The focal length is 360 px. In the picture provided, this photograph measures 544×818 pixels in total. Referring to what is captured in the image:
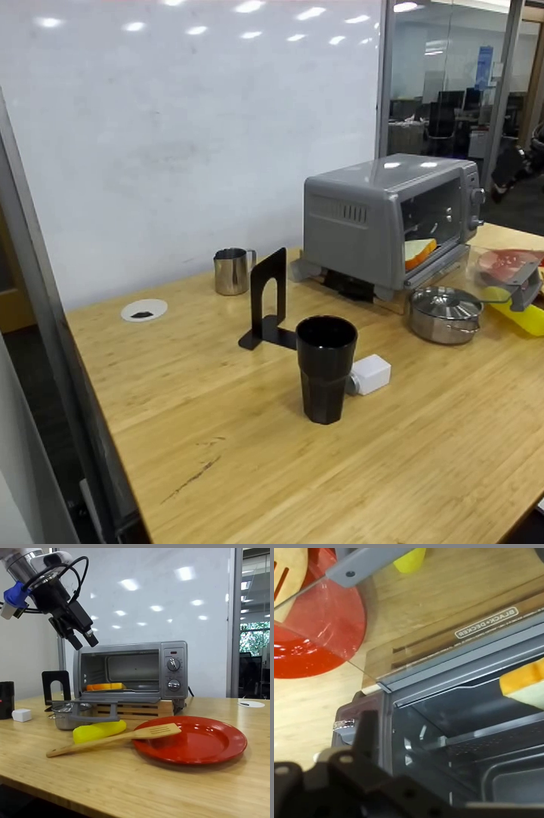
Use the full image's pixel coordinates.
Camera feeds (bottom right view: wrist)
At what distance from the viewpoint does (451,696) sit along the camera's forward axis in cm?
41.4

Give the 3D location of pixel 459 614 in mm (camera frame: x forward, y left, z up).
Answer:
(417, -58, 79)

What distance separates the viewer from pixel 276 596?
0.363 m

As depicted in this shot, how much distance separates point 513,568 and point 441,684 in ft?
0.460

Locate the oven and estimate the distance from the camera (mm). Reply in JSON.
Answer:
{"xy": [530, 741], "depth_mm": 512}

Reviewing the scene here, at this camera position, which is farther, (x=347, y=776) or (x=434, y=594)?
(x=434, y=594)

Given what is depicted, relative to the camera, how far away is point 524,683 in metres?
0.351

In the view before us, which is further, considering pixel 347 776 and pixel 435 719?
pixel 435 719

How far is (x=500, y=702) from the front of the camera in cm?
42.5

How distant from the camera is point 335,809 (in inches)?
4.55

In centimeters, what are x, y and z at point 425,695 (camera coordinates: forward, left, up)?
(41.2, -1.9, -1.4)

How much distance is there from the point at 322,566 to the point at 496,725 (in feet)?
0.948

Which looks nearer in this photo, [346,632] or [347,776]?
[347,776]

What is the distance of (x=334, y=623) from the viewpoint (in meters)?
0.420

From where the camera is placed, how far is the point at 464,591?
1.285 ft

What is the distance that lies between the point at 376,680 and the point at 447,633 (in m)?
0.103

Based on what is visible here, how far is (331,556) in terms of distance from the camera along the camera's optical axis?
1.120 ft

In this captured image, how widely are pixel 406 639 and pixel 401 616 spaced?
0.036 metres
